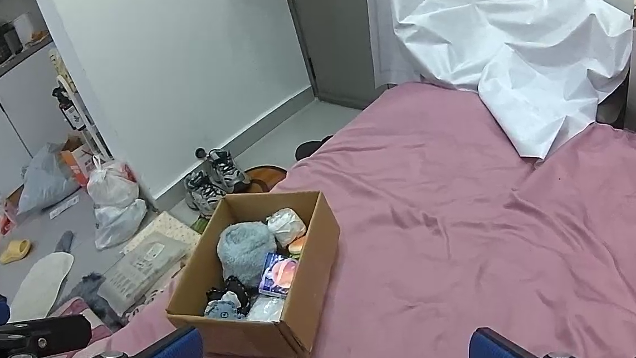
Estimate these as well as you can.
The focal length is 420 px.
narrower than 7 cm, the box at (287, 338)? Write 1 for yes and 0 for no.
0
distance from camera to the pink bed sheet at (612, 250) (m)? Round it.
The pink bed sheet at (612, 250) has a depth from the camera of 0.44 m.
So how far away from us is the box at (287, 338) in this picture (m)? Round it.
In camera coordinates, the box at (287, 338) has a depth of 0.42 m.
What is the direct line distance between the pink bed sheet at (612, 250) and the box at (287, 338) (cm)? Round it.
As the crow flies, the pink bed sheet at (612, 250) to the box at (287, 338) is 41 cm.
